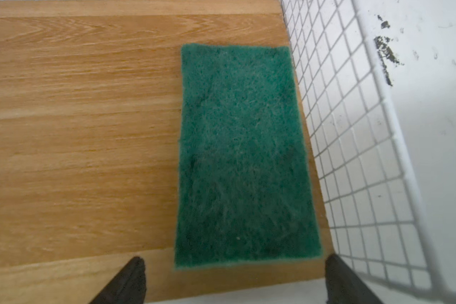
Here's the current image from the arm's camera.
Can u tell how long the green sponge is 4.4 inches
How wide is the green sponge where the fingers would close on it? 2.6 inches
